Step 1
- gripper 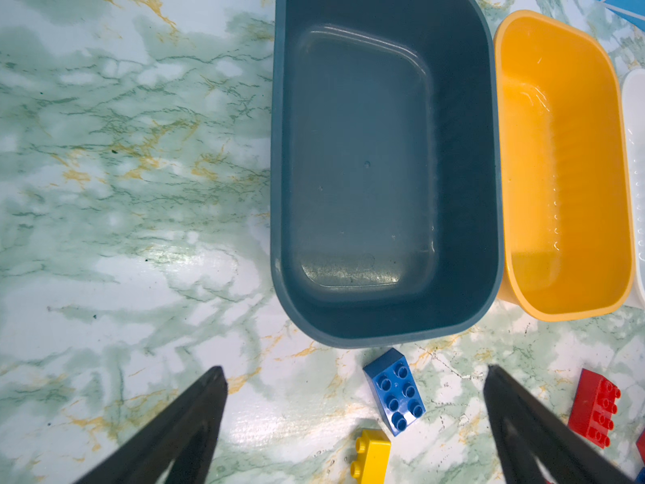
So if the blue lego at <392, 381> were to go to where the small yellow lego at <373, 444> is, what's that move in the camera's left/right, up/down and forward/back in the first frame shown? 1.5 cm to the left, then 4.4 cm down, then 0.2 cm back
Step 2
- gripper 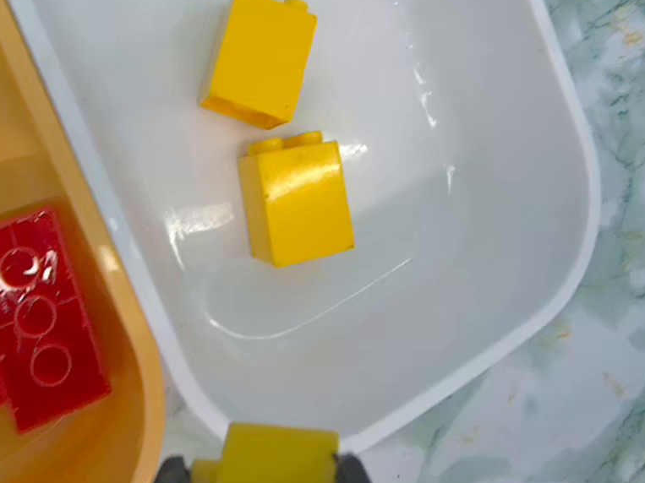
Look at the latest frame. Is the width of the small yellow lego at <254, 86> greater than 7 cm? nope
